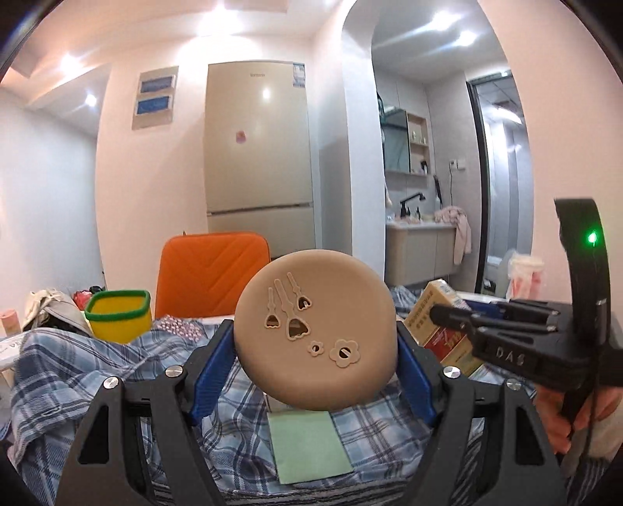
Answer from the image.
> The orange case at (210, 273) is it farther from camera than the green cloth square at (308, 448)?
Yep
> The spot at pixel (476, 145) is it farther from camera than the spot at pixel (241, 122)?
Yep
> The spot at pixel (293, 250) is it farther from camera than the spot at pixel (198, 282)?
Yep
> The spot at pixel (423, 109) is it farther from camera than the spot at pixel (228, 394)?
Yep
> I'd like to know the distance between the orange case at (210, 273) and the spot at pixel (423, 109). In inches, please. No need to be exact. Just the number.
95
